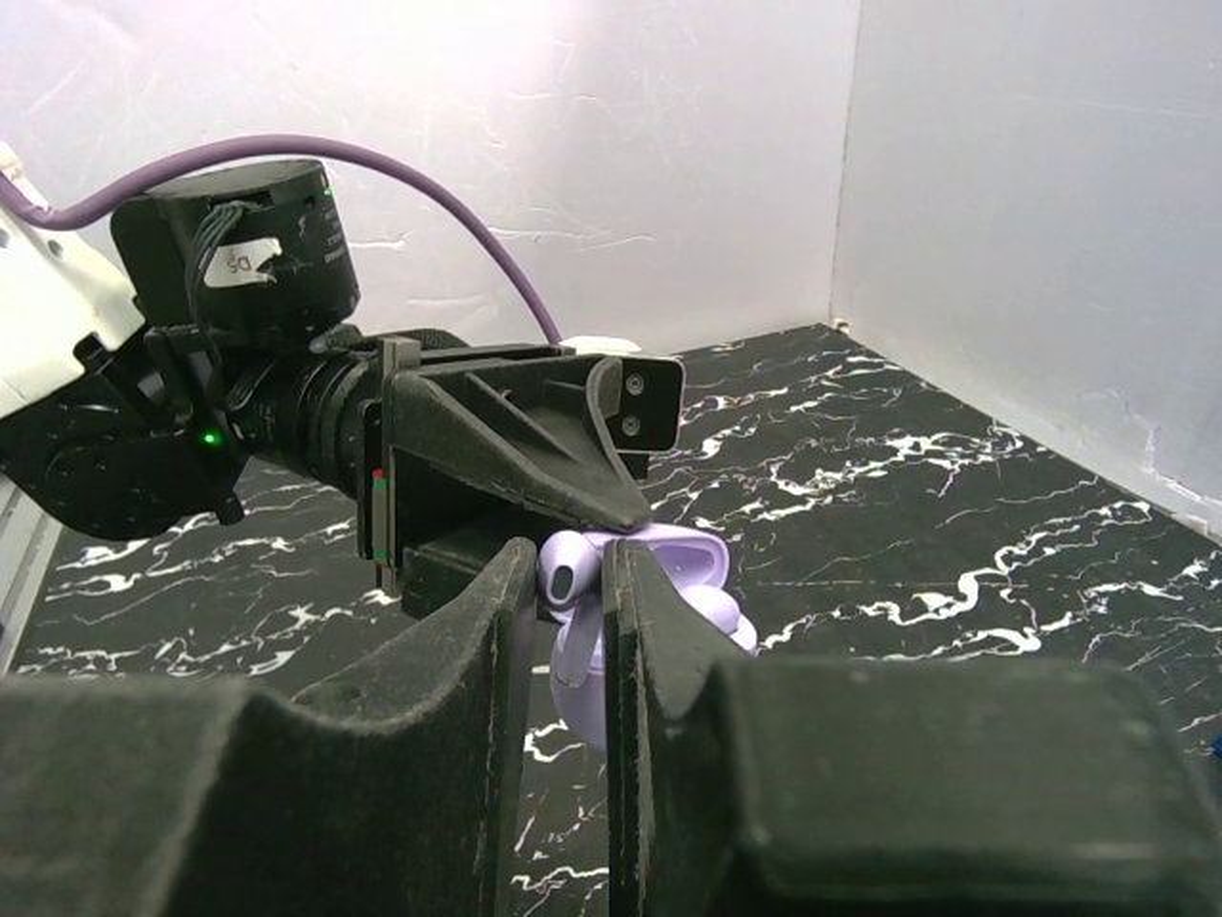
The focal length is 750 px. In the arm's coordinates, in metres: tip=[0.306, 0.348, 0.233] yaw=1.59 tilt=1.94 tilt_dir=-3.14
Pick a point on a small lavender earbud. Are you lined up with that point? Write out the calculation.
Small lavender earbud: pixel (569, 568)
Where the gripper would land if lowered vertically: (571, 550)
Offset right in the picture ≈ 0.000 m
Offset up in the picture ≈ -0.006 m
Picture right, in the arm's axes = (cos(yaw), sin(yaw)) = (cos(1.59), sin(1.59)) = (-0.019, 1.000)
Picture up, in the arm's axes = (-sin(yaw), cos(yaw)) = (-1.000, -0.019)
Move = offset right · picture right + offset up · picture up = 0.000 · (-0.019, 1.000) + (-0.006) · (-1.000, -0.019) = (0.006, 0.000) m
Target = tip + move = (0.306, 0.348) + (0.006, 0.000) = (0.312, 0.348) m
Length of the move = √(0.006² + 0.000²) = 0.006 m
Lined up (within 0.02 m)? 0.006 < 0.02, so yes
